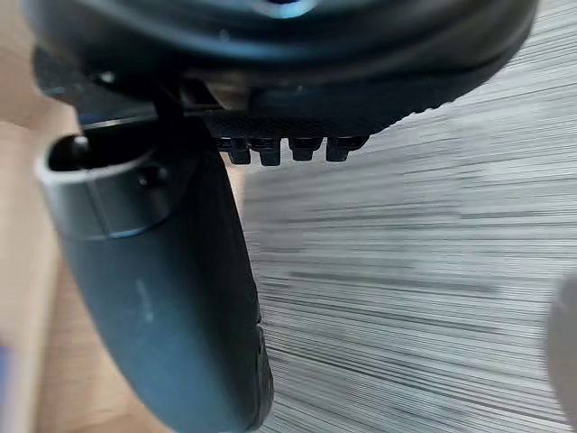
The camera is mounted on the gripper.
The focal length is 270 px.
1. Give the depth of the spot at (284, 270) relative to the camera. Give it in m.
0.752 meters.
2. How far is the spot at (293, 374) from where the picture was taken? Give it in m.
0.673 meters.
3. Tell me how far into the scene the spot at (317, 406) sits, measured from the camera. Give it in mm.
622 millimeters.
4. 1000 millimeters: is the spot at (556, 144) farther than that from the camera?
No.
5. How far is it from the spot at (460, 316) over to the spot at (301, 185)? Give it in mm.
480 millimeters.
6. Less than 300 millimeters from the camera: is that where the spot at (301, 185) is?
No.
